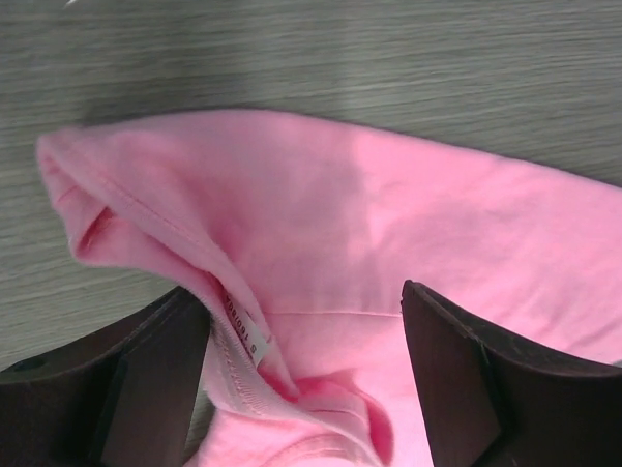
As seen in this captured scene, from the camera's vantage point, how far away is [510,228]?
213 mm

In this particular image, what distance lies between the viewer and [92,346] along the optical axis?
84 mm

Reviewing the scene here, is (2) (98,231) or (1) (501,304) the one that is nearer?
(2) (98,231)

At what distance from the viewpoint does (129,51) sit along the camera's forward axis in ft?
0.49

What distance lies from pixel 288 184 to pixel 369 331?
90 millimetres

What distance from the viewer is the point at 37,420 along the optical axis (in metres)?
0.06

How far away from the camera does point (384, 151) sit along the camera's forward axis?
0.18 meters

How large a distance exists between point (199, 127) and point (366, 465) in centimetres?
20.7

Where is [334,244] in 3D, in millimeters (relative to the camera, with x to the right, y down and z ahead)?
(11, 5, 193)

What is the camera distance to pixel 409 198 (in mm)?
195

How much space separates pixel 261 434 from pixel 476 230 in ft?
0.51

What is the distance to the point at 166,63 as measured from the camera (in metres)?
0.15

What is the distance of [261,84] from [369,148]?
55mm

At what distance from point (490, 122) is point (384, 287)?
96mm

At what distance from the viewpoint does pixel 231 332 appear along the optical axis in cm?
16.7

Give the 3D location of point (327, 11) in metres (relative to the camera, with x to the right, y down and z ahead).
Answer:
(0.007, -0.088, 0.161)

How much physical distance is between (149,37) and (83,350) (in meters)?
0.12

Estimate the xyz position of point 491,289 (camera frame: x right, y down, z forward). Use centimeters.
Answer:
(9.7, 3.0, 21.7)

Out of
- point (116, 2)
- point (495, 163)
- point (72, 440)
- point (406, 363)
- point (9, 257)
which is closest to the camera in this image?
point (72, 440)

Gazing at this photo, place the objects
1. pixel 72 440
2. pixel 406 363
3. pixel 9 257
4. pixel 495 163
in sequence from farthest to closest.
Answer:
pixel 406 363 → pixel 495 163 → pixel 9 257 → pixel 72 440

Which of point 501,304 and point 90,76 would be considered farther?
point 501,304

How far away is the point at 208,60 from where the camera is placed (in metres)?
0.16

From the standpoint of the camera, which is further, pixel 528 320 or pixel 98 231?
pixel 528 320
